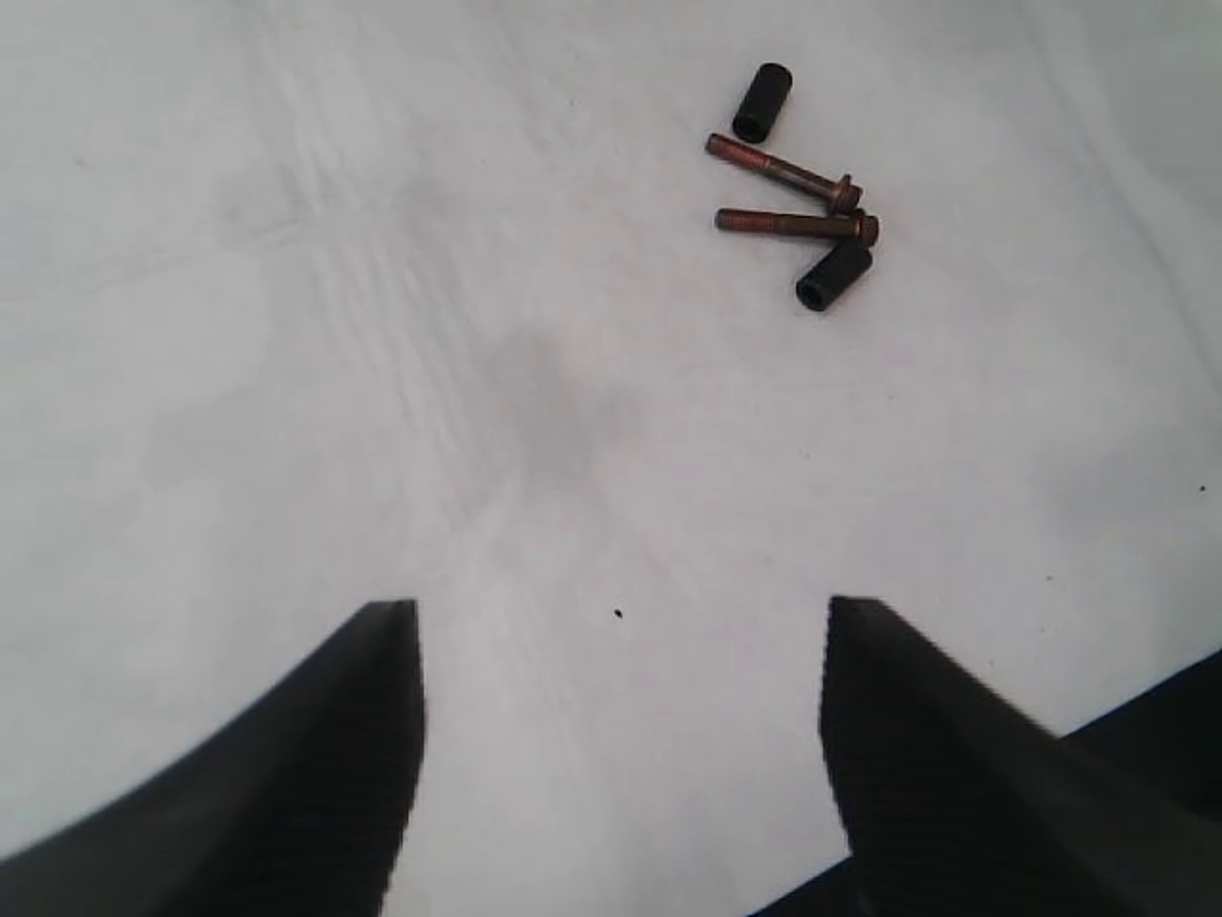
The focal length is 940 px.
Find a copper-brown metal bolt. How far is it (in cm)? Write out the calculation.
Position in the image: (842, 195)
Edges: (714, 134), (857, 202)
Size in the image = √((857 − 714)² + (202 − 134)²) = 158 px
True size ≈ 7.1 cm
Depth = focal length × true size / size in the image = 940 × 7.1 / 158 = 42.2 cm
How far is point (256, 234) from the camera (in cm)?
36.8
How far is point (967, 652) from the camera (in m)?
0.392
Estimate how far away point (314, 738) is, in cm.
8.3
